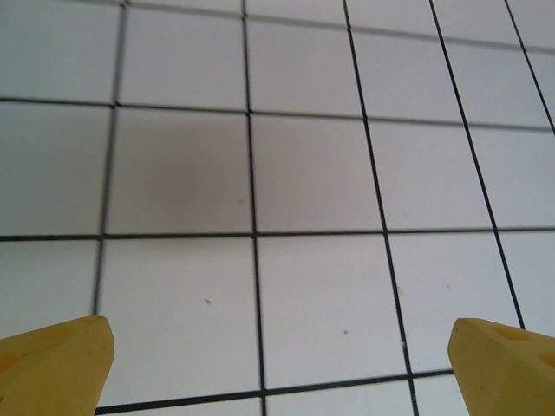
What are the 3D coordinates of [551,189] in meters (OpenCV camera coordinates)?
(0.247, -0.019, 0.305)

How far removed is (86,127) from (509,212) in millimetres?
342

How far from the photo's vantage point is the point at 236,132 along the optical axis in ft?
0.866

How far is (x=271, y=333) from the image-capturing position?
22.0 centimetres

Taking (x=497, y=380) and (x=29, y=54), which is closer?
(x=497, y=380)

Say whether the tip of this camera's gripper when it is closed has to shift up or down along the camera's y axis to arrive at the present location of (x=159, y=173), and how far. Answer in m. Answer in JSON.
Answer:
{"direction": "up", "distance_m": 0.060}

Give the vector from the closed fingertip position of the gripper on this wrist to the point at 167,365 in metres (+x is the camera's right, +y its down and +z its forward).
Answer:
(-0.066, 0.058, 0.109)

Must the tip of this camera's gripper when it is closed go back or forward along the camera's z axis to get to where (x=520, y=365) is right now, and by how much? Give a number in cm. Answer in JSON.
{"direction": "back", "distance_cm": 2.5}

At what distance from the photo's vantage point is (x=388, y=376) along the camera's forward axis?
0.738 ft

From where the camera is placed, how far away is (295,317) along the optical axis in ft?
0.742

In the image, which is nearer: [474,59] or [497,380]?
[497,380]

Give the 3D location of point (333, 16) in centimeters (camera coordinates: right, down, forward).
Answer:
(5.5, -18.5, 32.5)

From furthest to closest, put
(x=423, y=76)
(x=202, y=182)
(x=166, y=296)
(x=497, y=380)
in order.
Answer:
(x=423, y=76) → (x=202, y=182) → (x=166, y=296) → (x=497, y=380)

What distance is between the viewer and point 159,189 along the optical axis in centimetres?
23.8

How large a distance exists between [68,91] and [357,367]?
0.924 ft

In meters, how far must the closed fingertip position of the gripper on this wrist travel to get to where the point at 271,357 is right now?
0.135

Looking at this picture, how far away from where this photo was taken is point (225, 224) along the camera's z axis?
23.9 centimetres

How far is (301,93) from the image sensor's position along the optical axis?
28.8 centimetres

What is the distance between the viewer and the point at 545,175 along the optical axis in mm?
309

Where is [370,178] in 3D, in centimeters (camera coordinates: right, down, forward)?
(7.6, -2.5, 27.3)

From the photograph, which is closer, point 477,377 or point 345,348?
point 477,377

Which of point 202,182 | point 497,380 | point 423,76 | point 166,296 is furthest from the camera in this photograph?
point 423,76

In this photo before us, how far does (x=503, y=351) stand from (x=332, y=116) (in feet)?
0.782

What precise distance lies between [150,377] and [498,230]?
0.281 meters

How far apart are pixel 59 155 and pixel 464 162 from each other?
0.318 metres

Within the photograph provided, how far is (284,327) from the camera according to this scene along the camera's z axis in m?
0.223

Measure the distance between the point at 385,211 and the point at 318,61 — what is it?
0.478ft
